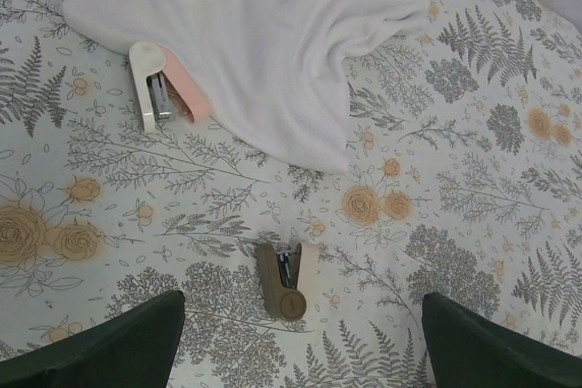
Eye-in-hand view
Is the stapler at 160,78 still farther away than 3.5in along the line the tool tip is pointing?
[1] No
[2] Yes
Answer: [2] Yes
Is the target, the stapler at 160,78, left or right of where the fingers are?
[1] right
[2] left
Answer: [2] left
